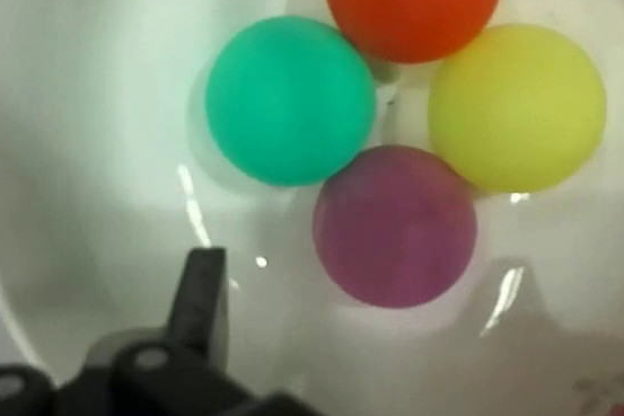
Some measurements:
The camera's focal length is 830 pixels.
(1) Seen from the camera, does reaching the green ball @ (x=290, y=80) from its right put the hand between the purple ball @ (x=396, y=221) and the green ball @ (x=290, y=80)?
[A] no
[B] yes
Solution: [B]
(2) If the purple ball @ (x=396, y=221) were moved to the other side of the yellow ball @ (x=516, y=97), which way would it travel in the picture, right or left?
[A] right
[B] left
Solution: [A]
(3) In standard image pixel coordinates, would the check x(the green ball @ (x=290, y=80)) < x(the yellow ball @ (x=516, y=97)) pass?
[A] yes
[B] no
Solution: [A]
